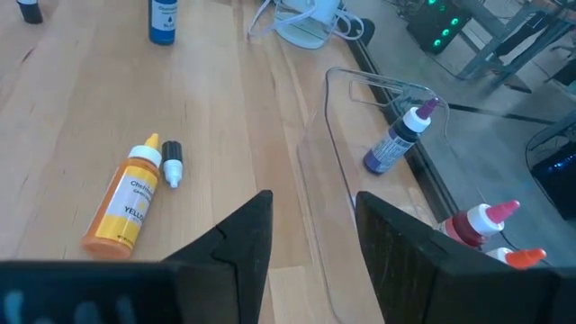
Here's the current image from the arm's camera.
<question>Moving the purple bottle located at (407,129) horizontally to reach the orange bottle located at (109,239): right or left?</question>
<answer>Left</answer>
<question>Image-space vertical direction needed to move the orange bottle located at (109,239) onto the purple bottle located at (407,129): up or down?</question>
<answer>Up</answer>
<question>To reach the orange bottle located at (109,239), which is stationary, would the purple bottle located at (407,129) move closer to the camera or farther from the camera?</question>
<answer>Closer</answer>
